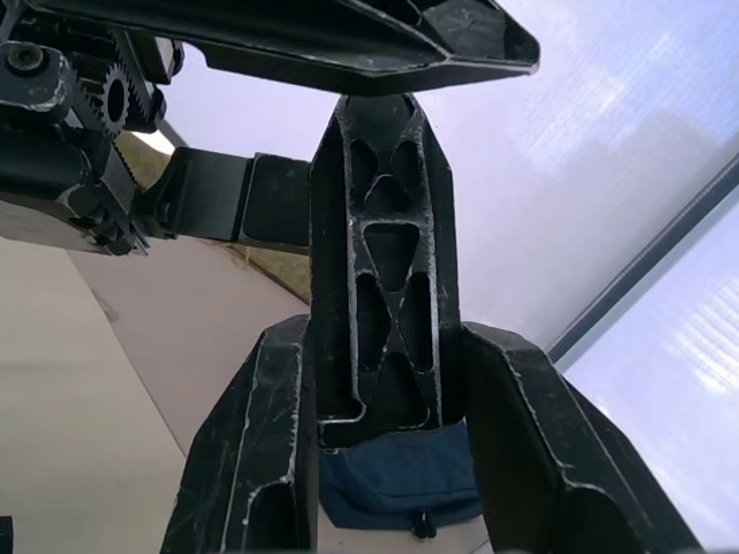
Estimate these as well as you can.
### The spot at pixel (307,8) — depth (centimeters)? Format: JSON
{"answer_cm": 7.3}

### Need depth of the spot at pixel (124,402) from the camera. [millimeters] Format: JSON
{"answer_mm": 360}

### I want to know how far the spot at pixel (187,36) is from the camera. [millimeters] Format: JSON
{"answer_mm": 73}

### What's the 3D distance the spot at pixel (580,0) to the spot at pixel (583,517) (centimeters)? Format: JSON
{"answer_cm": 90.5}

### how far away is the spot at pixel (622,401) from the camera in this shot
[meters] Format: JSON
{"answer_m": 0.743}

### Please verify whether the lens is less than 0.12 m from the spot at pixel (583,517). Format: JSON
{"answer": true}

